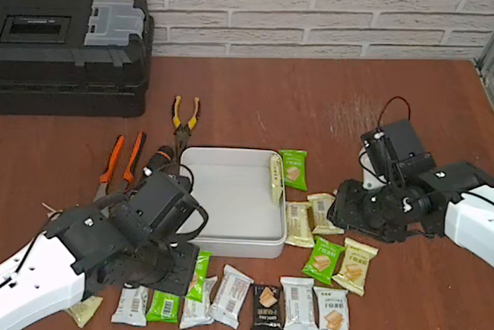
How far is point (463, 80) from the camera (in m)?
1.210
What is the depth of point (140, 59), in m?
1.024
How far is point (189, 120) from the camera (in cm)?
111.6
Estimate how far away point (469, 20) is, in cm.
118.8
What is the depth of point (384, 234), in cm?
73.6
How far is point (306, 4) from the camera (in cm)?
116.0
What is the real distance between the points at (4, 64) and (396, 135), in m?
0.697
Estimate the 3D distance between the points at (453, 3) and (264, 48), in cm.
40.5
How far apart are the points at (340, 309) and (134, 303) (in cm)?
32.5
